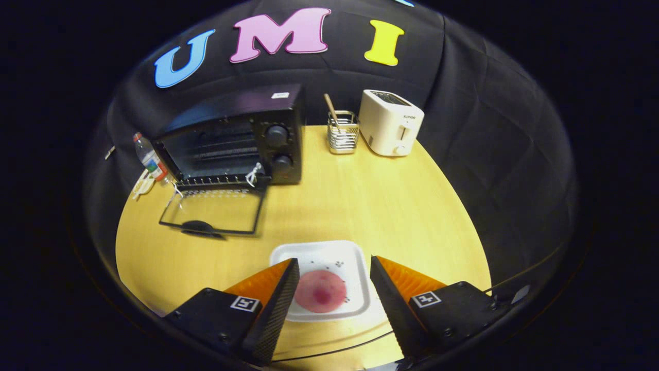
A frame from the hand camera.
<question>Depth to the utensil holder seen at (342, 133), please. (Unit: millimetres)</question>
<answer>I'd estimate 427 mm.</answer>
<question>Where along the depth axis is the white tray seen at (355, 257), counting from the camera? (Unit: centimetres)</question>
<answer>The depth is 26.5 cm.</answer>
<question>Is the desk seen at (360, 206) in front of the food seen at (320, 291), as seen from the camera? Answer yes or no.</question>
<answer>No</answer>
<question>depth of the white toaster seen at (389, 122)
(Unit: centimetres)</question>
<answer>About 37.0 cm from the camera.</answer>
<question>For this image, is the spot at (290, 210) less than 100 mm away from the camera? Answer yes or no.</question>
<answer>No</answer>
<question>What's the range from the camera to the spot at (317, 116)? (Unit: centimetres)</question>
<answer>The camera is 61.7 cm from the spot at (317, 116).</answer>
